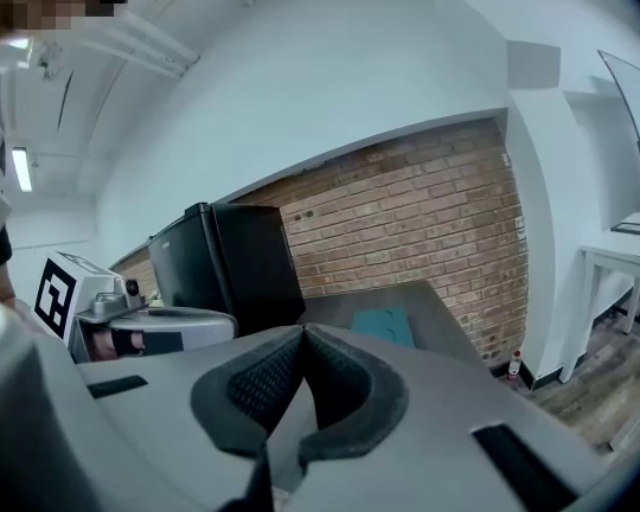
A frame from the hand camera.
The distance from the camera to pixel (402, 83) is 53.7 centimeters.
From where the picture was taken, pixel (433, 219) is about 74.5 centimeters away.
The distance from the camera to pixel (365, 202) is 82.0 centimeters.
The depth at pixel (144, 225) is 127.3 centimeters.
With pixel (170, 337) set to zero depth, pixel (440, 244) sits at 65.2 centimeters.
Measured from the camera, pixel (161, 153) is 103.1 centimeters away.
The segment joining pixel (170, 337) and pixel (433, 219) has a length of 92.6 centimeters.
